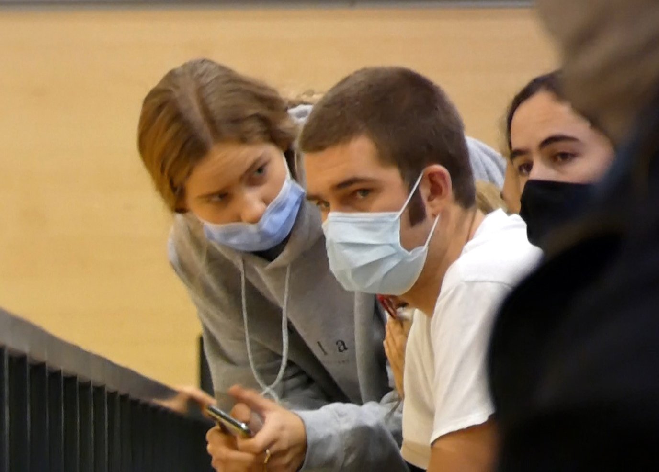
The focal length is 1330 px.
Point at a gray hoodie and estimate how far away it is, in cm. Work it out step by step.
Pixel: (315, 342)
Endpoints: (189, 215), (404, 470)
Apparent size = sqrt((404 - 189)^2 + (470 - 215)^2) = 334 px
Physical size: about 41.6 cm
Depth = focal length * physical size / apparent size = 1330 * 41.6 / 334 = 165.7 cm
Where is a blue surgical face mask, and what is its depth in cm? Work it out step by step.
Pixel: (373, 252)
Endpoints: (323, 230), (422, 267)
Apparent size = sqrt((422 - 323)^2 + (267 - 230)^2) = 106 px
Physical size: about 11.0 cm
Depth = focal length * physical size / apparent size = 1330 * 11.0 / 106 = 138.0 cm
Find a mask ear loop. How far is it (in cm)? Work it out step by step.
Pixel: (408, 203)
Endpoints: (412, 186), (429, 243)
Apparent size = sqrt((429 - 412)^2 + (243 - 186)^2) = 59 px
Physical size: about 6.2 cm
Depth = focal length * physical size / apparent size = 1330 * 6.2 / 59 = 139.8 cm
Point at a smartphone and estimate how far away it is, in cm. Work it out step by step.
Pixel: (229, 422)
Endpoints: (205, 407), (251, 436)
Apparent size = sqrt((251 - 205)^2 + (436 - 407)^2) = 54 px
Physical size: about 6.0 cm
Depth = focal length * physical size / apparent size = 1330 * 6.0 / 54 = 147.8 cm
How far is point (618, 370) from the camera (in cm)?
71.2
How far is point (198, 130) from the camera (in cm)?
152.5
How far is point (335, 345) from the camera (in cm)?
164.8
